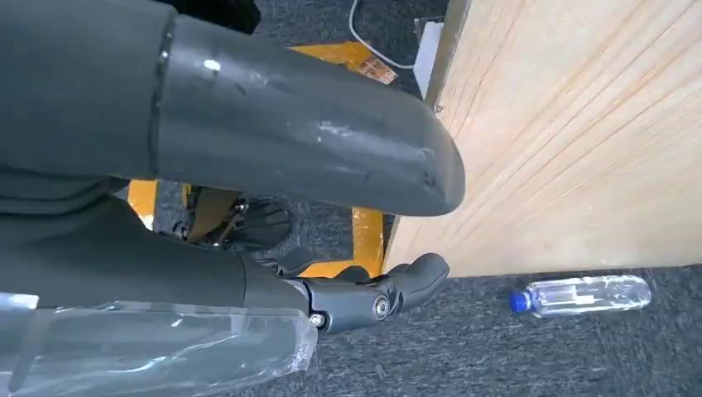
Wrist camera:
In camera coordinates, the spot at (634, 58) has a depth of 0.110 m.
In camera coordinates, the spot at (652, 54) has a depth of 0.109 m.
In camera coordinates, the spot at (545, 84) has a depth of 0.121 m.
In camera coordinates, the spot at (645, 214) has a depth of 0.294 m.
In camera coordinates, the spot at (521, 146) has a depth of 0.165 m.
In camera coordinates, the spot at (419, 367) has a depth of 0.625 m.
